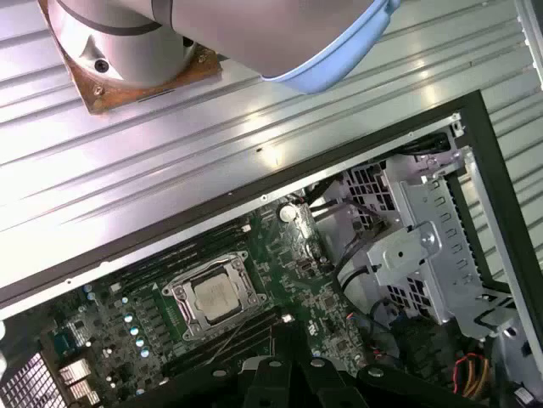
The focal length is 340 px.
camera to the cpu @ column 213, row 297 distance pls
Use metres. approx. 0.373 metres
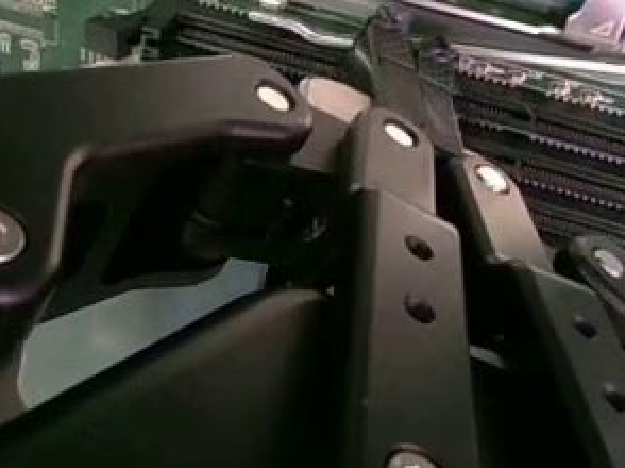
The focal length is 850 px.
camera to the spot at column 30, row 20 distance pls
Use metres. approx. 0.178 metres
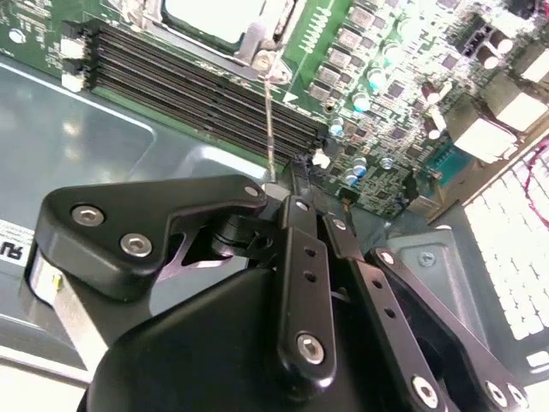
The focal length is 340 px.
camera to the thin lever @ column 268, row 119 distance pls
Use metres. approx. 0.202 metres
